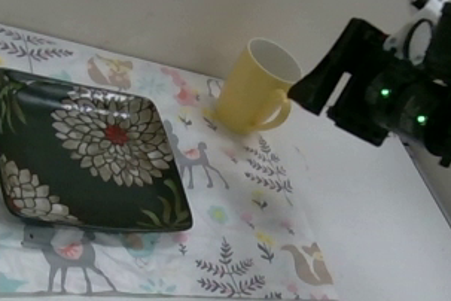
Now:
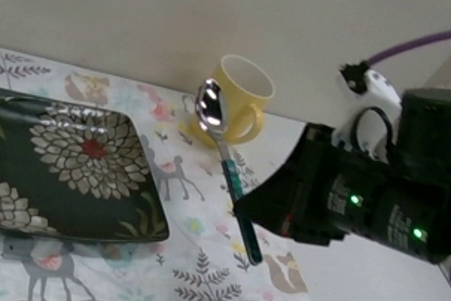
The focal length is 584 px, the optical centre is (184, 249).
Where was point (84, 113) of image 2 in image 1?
[106, 98]
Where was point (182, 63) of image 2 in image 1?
[207, 45]
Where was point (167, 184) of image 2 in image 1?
[191, 171]
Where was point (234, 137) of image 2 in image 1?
[260, 123]
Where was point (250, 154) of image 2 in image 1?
[276, 141]
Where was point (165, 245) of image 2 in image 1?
[188, 234]
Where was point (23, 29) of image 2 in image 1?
[45, 10]
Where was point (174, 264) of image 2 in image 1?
[197, 254]
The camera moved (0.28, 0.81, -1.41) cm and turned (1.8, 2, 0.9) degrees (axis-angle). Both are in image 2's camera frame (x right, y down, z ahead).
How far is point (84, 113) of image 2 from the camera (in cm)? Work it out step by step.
In image 1: (106, 98)
Lens distortion: small
Without the rotation = (106, 98) rotated by (-1.8, -2, -0.9) degrees = (84, 118)
Shift in y = 118 - 113 = 5 px, too small to triangulate
Depth by eye ≈ 66.7 cm
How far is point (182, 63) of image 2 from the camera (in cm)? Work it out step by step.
In image 1: (207, 45)
Lens distortion: small
Without the rotation = (207, 45) rotated by (-1.8, -2, -0.9) degrees = (183, 65)
Shift in y = 65 - 63 = 2 px, too small to triangulate
Depth by eye ≈ 79.5 cm
